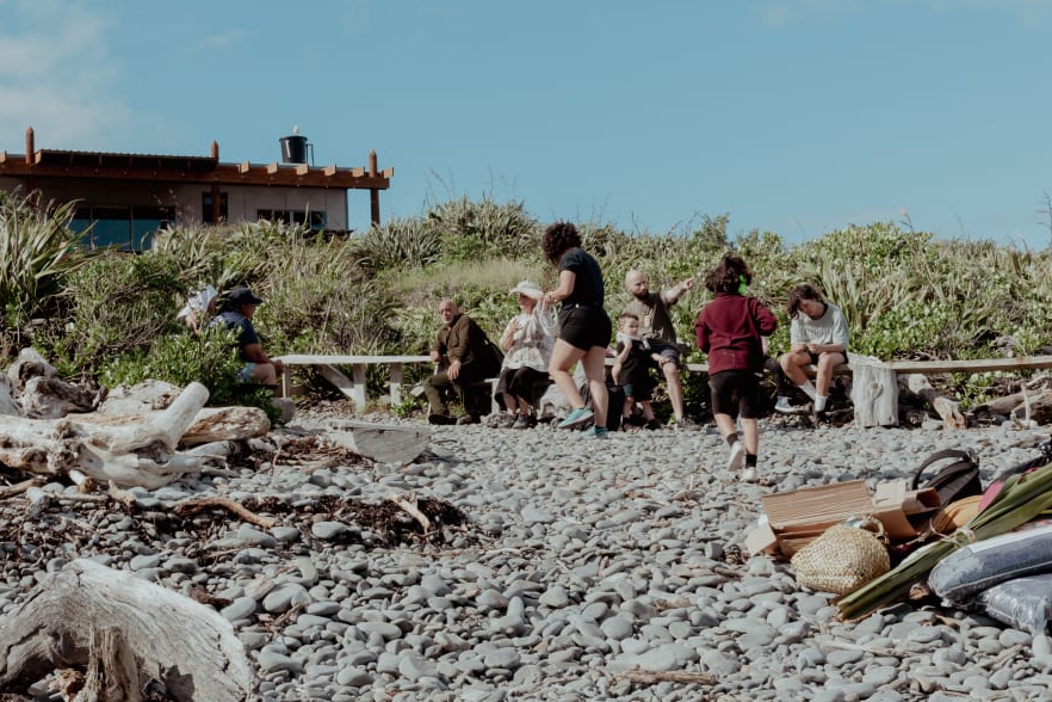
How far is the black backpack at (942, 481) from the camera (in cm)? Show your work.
Opposite edges: (911, 480), (981, 480)
Actual size ≈ 31.6 cm
Size in pixels = 981 - 911 = 70 px
Focal length ≈ 1130 px
Distance from the camera = focal length · actual size / size in pixels = 1130 · 31.6 / 70 = 510.1 cm
